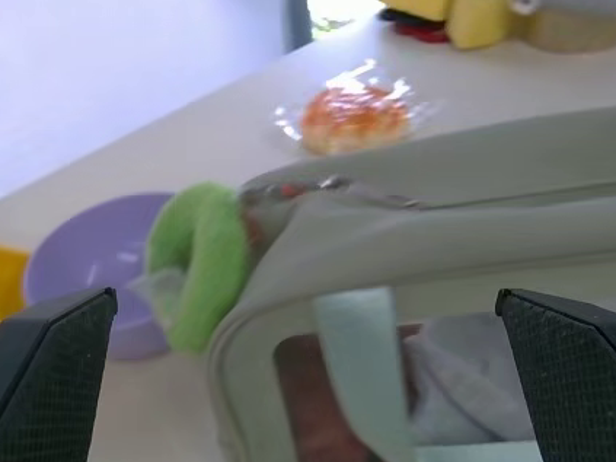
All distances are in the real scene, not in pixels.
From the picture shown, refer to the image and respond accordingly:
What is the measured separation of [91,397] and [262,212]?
0.14 metres

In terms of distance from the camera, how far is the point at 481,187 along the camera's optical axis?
22.8cm

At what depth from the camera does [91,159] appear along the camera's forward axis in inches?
22.46

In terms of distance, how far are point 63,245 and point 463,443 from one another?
28.7 cm

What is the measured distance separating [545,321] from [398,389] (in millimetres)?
125

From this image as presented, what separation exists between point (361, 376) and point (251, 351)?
41 millimetres

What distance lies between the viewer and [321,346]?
206 millimetres

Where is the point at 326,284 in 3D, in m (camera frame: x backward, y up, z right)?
(-0.196, -0.018, 0.006)

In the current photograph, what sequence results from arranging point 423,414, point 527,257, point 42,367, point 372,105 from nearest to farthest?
point 42,367 → point 527,257 → point 423,414 → point 372,105

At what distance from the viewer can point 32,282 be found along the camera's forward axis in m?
0.35

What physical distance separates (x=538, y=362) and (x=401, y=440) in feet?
0.45

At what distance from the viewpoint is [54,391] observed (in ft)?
0.23

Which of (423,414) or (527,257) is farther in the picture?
(423,414)

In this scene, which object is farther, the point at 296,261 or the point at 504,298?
the point at 296,261

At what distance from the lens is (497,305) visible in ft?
0.36

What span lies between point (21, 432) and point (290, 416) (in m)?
0.17

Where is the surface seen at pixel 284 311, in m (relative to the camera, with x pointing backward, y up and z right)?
(-0.199, -0.028, -0.008)

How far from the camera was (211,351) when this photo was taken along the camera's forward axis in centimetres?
20.3

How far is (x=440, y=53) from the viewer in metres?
0.69

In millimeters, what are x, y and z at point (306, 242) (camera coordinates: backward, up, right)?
(-203, -4, -1)

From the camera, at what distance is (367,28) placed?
0.77 metres

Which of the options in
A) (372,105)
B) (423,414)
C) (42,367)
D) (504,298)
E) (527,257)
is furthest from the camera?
(372,105)

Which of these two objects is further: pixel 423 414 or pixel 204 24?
pixel 204 24
